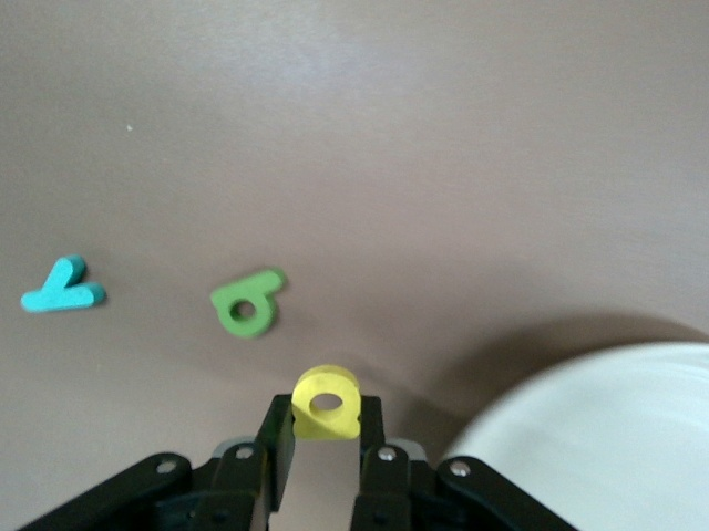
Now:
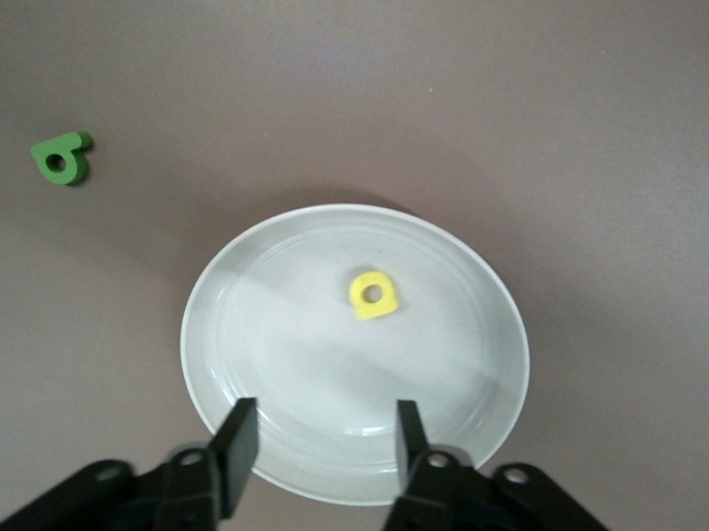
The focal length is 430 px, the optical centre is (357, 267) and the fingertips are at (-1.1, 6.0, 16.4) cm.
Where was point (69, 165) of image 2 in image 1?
[260, 312]
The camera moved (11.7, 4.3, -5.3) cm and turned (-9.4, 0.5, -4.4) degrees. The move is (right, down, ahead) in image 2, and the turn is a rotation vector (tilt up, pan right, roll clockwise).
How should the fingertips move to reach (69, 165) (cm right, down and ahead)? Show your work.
Same point in image 1: (260, 312)
Lens distortion: small
Without the rotation = (260, 312) rotated by (9.4, -0.5, 4.4) degrees = (256, 234)
Parallax in x = 256 - 69 = 187 px
Pixels from centre = 256 - 357 = -101 px
Depth = (focal length * move right - pixels from centre * move ahead) / parallax = (430 * 11.7 - (-101) * (-5.3)) / 187 = (5031 - 535.3) / 187 = 4495.7 / 187 = 24.0 cm
Right of the camera ≈ -16.2 cm
Down from the camera ≈ -5.8 cm
Offset = (right, down, depth) - fingertips = (-16.2, -5.8, 24.0) - (-1.1, 6.0, 16.4) = (-15.1, -11.8, 7.6) cm
Is that point where the fingertips would close? no
